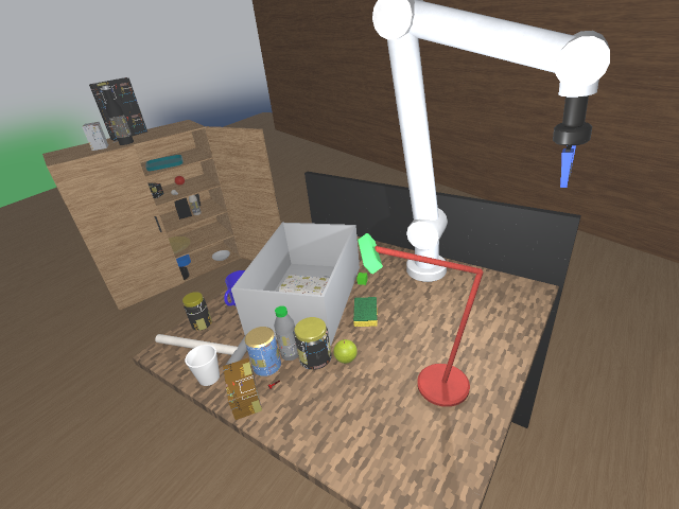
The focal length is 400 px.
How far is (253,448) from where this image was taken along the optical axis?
163.4 cm

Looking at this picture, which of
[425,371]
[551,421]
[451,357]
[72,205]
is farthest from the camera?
[72,205]

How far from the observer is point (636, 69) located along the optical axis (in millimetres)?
2181

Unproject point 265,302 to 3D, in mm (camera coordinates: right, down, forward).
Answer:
(-197, 129, 1073)

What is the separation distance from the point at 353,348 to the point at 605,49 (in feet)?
2.771

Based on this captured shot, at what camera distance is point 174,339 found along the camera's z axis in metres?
1.146

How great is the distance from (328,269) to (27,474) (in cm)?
150.2

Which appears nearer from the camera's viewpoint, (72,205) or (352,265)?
(352,265)

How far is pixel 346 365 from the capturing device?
40.83 inches

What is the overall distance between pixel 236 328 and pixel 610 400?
154.8 centimetres

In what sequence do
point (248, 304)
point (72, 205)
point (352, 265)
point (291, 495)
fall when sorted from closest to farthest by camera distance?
point (248, 304) → point (352, 265) → point (291, 495) → point (72, 205)

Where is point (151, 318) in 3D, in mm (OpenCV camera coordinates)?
(-1128, 385, 2411)

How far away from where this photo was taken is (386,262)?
4.656 feet

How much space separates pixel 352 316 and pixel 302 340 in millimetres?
249

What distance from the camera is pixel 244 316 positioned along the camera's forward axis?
112.3cm

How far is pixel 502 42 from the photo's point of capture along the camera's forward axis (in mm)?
890

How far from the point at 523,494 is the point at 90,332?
2.335 m

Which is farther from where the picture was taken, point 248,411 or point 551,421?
point 551,421

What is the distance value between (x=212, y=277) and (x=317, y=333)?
1.920 meters

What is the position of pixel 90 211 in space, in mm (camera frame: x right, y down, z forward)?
(-1361, -235, 2202)

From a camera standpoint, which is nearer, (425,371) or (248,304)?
(425,371)

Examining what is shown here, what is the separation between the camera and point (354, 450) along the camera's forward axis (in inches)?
33.06

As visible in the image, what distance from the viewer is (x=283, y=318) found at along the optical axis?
3.307 ft
